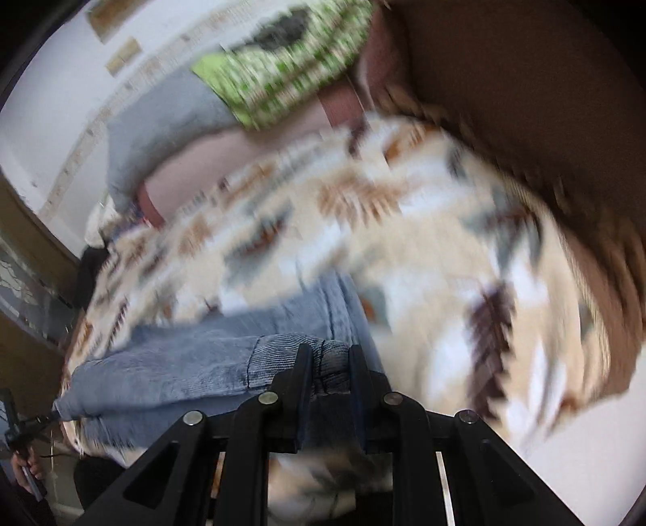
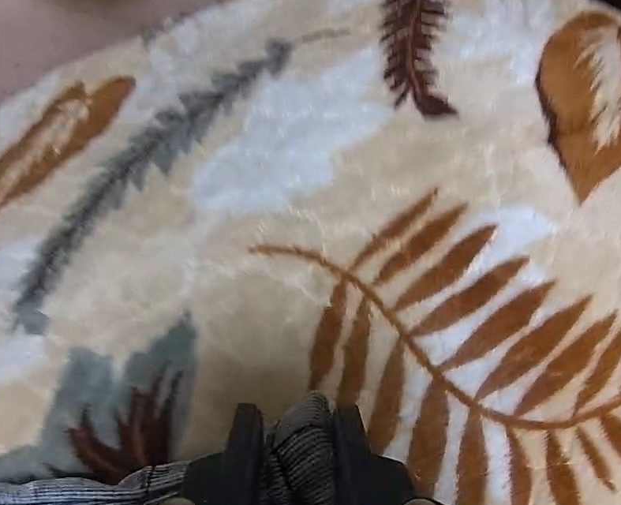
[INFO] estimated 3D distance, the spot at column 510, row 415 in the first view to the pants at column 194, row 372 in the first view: 10.5 inches
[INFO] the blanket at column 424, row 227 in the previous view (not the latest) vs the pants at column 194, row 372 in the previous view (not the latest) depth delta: 4.0 inches
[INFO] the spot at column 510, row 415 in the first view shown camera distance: 5.5 inches
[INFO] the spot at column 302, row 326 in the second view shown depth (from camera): 7.5 inches
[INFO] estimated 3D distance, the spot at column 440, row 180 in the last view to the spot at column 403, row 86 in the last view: 2.9 inches
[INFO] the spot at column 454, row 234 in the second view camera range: 7.8 inches
